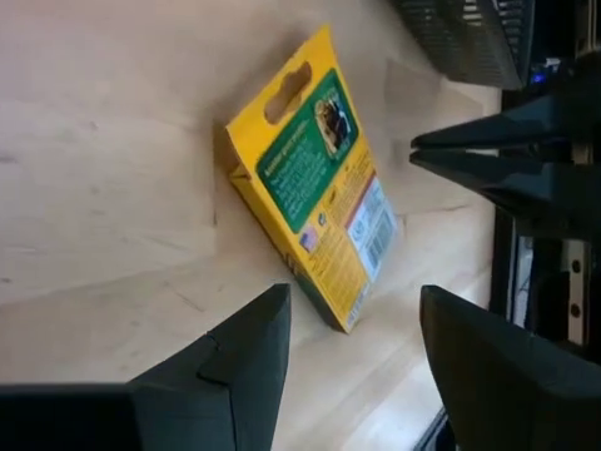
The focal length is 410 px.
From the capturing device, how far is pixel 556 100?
17.6 cm

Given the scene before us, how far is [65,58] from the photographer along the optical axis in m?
0.11

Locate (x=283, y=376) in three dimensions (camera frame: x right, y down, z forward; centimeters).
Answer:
(-0.4, 3.6, 9.5)

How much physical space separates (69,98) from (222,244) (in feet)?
0.23

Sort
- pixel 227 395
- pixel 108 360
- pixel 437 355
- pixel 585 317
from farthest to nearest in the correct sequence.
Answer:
pixel 585 317
pixel 108 360
pixel 437 355
pixel 227 395

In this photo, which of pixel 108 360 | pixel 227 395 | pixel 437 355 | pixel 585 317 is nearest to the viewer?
pixel 227 395

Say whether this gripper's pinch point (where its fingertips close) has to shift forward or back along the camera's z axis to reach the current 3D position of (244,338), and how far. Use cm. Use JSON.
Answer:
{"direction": "back", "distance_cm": 3.5}

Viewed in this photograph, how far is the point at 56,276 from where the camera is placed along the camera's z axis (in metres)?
0.12

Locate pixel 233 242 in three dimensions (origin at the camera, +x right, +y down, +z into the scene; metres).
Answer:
(-0.026, 0.007, 0.160)

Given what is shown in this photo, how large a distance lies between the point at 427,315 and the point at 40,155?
10.9 centimetres

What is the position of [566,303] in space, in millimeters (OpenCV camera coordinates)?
(123, 36, 180)

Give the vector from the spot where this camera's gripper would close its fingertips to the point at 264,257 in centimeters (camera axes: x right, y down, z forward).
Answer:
(-3.0, -0.7, 6.4)

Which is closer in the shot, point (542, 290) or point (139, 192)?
point (139, 192)

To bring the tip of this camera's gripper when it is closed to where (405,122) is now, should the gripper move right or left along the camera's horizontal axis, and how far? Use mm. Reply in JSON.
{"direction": "right", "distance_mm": 53}

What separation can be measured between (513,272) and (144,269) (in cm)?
44.7

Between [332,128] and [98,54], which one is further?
[332,128]

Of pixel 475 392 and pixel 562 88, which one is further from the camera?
pixel 562 88

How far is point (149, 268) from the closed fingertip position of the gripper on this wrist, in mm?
70

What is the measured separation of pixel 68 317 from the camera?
0.386 ft

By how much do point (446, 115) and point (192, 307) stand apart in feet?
0.85

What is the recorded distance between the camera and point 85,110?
0.384 feet

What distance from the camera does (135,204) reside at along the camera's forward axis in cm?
13.0

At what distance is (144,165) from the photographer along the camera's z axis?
0.430ft

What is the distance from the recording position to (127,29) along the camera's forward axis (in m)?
0.12

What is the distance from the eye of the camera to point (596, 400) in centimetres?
4.6

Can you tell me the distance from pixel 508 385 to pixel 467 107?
0.34 metres

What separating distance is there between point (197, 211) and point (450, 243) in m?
0.26
